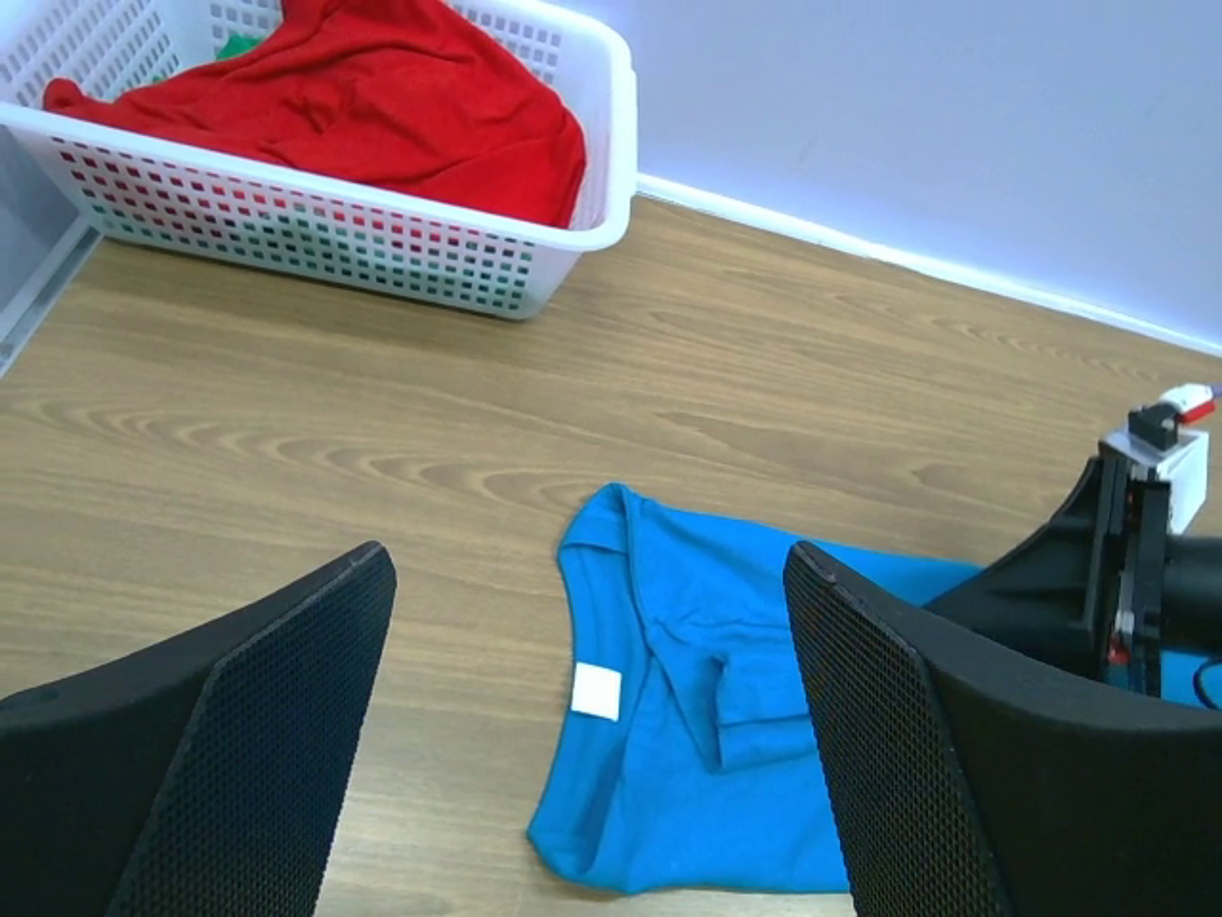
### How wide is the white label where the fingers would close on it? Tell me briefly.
The span of the white label from edge to edge is 2.3 centimeters.

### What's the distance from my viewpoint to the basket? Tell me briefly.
Seen from the camera, the basket lies at a depth of 40.0 centimeters.

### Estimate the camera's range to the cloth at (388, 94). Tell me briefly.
From where the picture was taken, the cloth at (388, 94) is about 50.0 centimeters away.

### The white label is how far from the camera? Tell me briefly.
The white label is at a depth of 37.3 centimeters.

